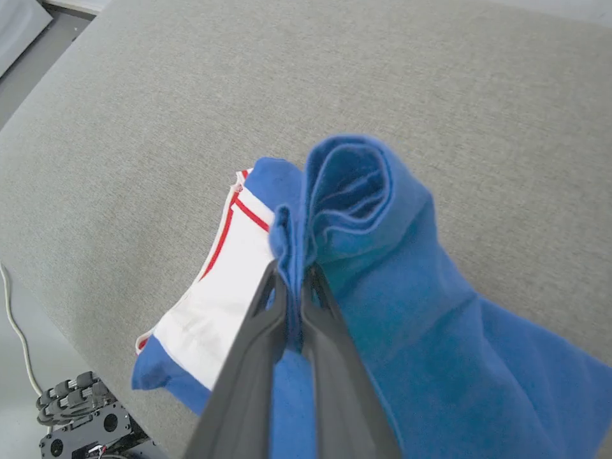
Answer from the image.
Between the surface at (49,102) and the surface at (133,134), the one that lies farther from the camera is the surface at (49,102).
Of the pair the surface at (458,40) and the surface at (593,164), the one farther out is the surface at (458,40).
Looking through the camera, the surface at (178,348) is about 21.4 centimetres away.
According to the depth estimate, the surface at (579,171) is 21.0 centimetres from the camera.
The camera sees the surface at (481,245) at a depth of 20.4 centimetres.
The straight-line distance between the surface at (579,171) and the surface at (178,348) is 29.6 centimetres.
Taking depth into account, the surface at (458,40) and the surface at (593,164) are 15.2 centimetres apart.
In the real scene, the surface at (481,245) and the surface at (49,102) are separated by 51.3 centimetres, point to point.
